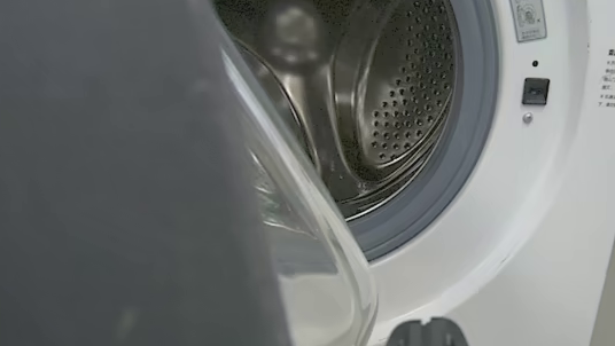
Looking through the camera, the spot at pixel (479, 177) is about 461mm away.
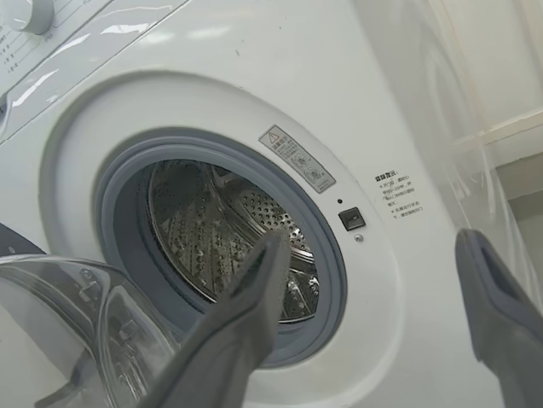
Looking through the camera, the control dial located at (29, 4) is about 430mm away.
